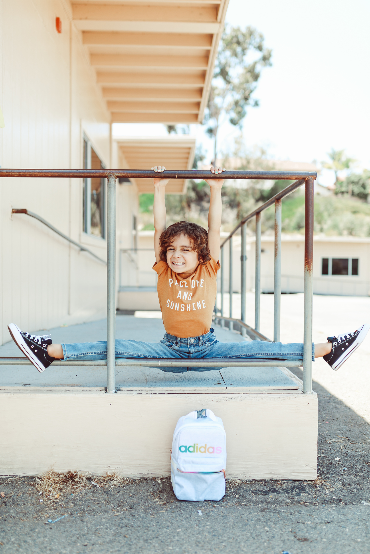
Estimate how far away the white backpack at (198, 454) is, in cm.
172.5
